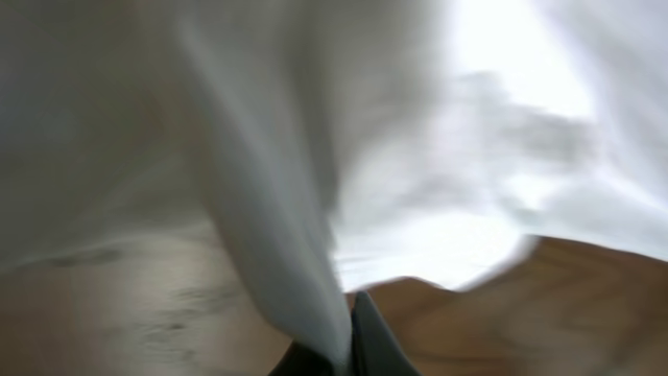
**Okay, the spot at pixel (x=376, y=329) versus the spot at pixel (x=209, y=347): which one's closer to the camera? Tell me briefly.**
The spot at pixel (x=376, y=329), by the look of it.

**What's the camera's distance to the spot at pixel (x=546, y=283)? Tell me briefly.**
It's roughly 9.1 inches from the lens.

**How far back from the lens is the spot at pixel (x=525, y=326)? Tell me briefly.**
Depth: 10.0 inches.

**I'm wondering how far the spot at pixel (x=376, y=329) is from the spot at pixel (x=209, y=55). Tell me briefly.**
It's about 3.1 inches.

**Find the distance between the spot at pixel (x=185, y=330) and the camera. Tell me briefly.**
Its depth is about 4.8 inches.

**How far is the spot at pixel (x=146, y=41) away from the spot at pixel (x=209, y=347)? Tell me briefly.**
Around 4.3 inches, point to point.

